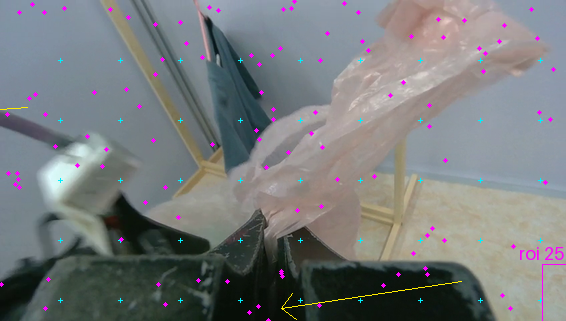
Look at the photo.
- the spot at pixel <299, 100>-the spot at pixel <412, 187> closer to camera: The spot at pixel <412, 187>
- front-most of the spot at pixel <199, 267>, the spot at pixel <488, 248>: The spot at pixel <199, 267>
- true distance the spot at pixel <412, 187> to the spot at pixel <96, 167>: 63 centimeters
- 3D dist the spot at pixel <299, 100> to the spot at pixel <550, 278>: 60 centimeters
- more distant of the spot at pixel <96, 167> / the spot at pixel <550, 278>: The spot at pixel <550, 278>
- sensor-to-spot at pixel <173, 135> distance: 89 centimeters
